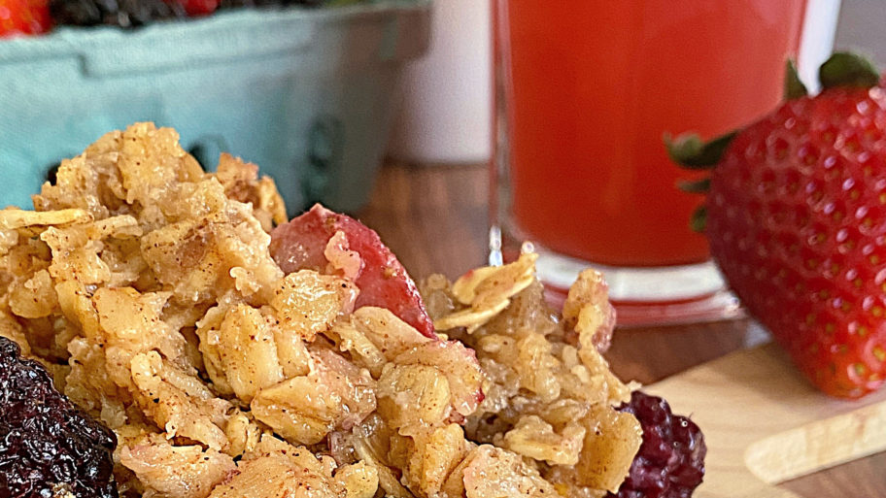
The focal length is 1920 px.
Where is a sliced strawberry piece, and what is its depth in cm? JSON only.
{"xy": [351, 260], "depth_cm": 18.1}
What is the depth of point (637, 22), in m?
0.252
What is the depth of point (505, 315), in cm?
19.4
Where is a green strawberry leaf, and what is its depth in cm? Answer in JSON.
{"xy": [697, 149], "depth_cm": 24.7}
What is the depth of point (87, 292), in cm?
17.5
